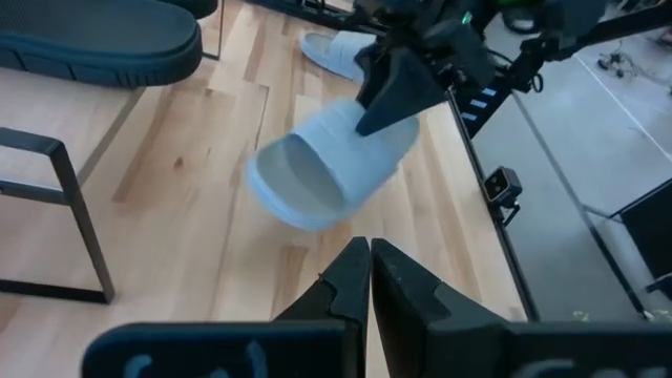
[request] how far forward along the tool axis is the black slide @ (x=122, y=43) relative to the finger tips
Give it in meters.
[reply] 0.154 meters.
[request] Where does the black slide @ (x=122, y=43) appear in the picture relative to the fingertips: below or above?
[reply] Above.
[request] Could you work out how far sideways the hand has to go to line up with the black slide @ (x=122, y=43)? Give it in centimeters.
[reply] 15.9 centimeters left.
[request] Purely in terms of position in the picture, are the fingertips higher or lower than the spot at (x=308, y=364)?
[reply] Higher.
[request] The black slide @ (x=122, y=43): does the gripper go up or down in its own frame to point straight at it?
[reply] Up.
